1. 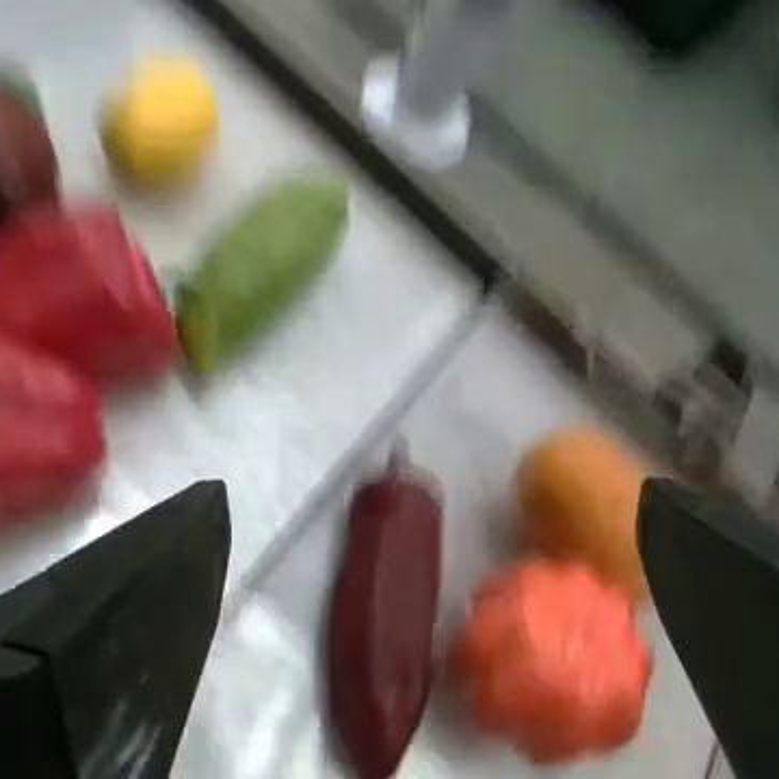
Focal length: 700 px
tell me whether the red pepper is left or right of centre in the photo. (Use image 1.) Left
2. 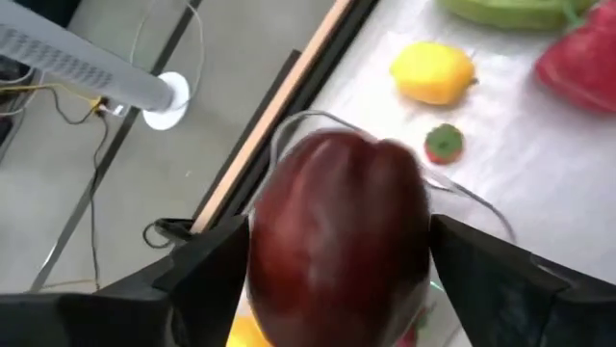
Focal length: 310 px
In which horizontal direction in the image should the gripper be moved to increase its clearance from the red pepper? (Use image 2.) Left
